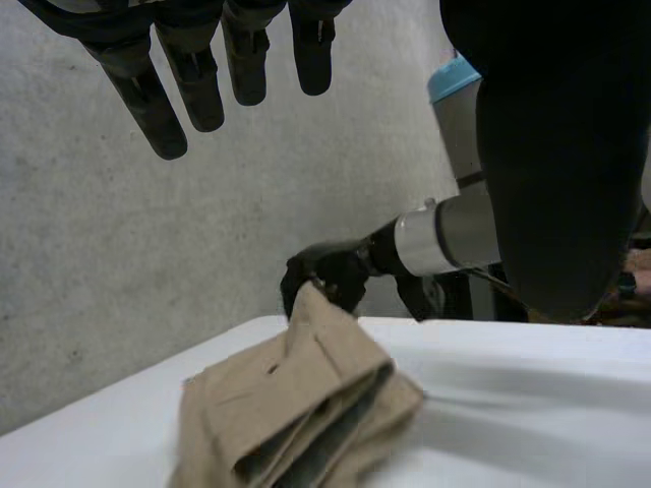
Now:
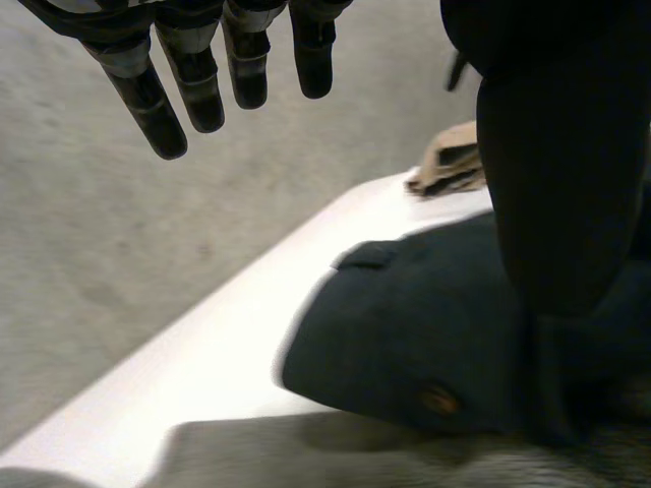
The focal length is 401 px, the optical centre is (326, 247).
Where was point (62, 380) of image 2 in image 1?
out of view
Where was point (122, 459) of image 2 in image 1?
out of view
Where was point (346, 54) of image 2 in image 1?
[285, 193]
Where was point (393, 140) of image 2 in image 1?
hidden
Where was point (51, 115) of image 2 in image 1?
out of view
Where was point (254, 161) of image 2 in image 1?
[164, 273]
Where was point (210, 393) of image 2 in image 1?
out of view
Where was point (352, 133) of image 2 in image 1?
[272, 264]
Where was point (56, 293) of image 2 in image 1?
out of view
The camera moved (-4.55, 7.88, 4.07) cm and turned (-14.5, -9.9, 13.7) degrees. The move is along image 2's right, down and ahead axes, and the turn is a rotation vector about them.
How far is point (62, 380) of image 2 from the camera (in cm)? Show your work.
In image 1: out of view, so can't triangulate
Depth by eye ≈ 56.1 cm
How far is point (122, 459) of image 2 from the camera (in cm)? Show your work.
In image 1: out of view, so can't triangulate
Depth by eye ≈ 36.4 cm
